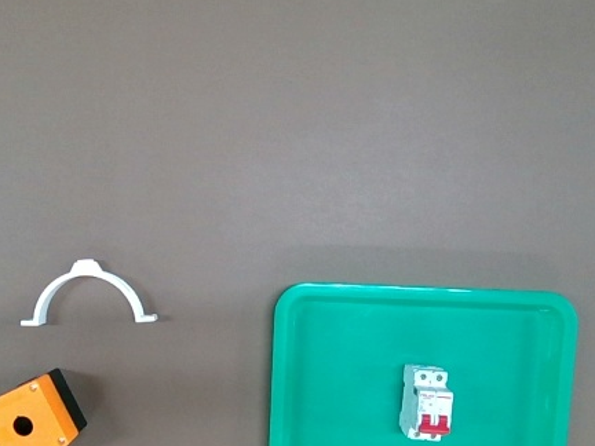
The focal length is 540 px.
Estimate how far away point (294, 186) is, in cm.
59.4
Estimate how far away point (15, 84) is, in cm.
58.7
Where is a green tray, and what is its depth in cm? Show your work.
Pixel: (346, 337)
Edges: (272, 396), (569, 408)
Apparent span = √((569 - 272)² + (408 - 396)²) = 297 px
Real span ≈ 33.2 cm
Depth = focal length × real span / apparent span = 540 × 33.2 / 297 = 60.4 cm
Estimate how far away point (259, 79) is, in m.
0.583
